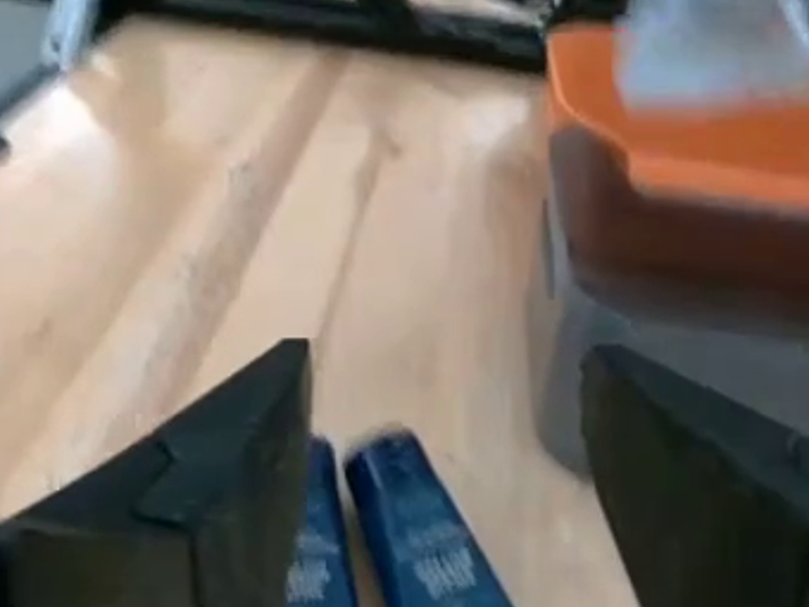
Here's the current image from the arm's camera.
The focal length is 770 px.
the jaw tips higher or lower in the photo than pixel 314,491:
higher
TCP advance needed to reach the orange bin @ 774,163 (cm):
37
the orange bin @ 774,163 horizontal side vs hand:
right
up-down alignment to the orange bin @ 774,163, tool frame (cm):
7 down
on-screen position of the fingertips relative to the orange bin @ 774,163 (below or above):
below
